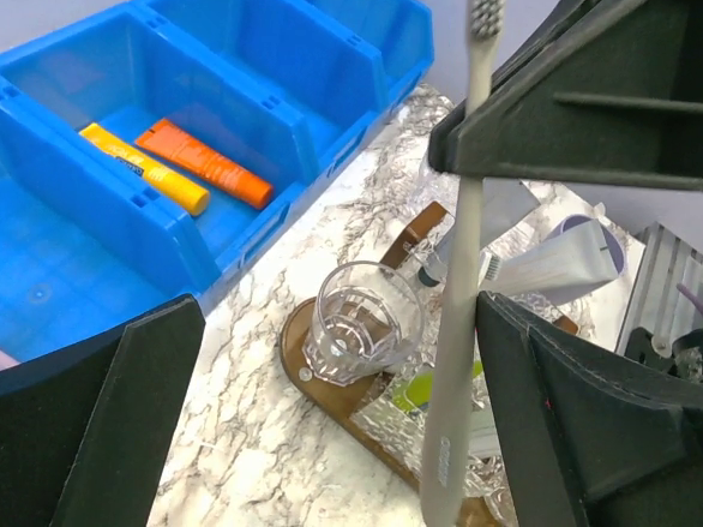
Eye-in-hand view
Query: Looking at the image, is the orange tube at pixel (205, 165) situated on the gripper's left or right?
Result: left
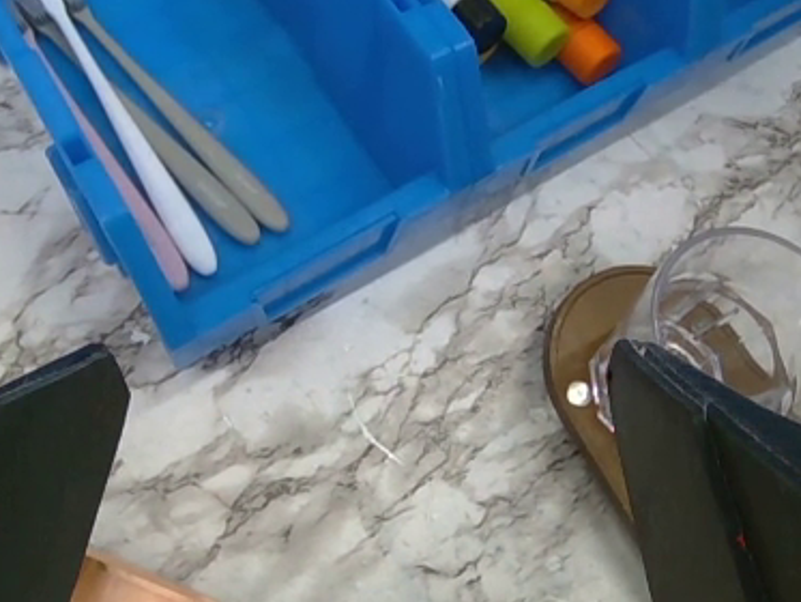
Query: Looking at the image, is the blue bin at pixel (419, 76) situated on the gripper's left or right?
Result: right
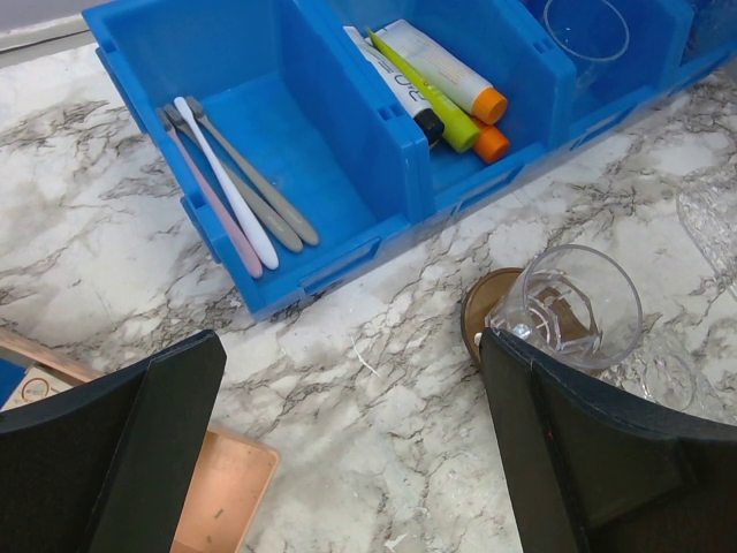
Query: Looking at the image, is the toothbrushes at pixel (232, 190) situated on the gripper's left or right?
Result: left
